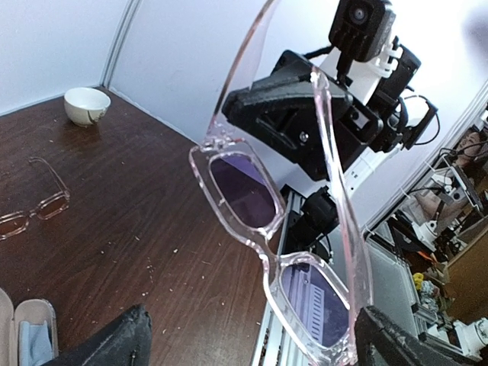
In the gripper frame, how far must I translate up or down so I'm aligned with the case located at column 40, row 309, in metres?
The gripper should go 0.123m down.
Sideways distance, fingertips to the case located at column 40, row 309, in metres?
Approximately 0.246m left.
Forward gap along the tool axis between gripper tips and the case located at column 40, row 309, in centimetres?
The case located at column 40, row 309: 6.6cm.
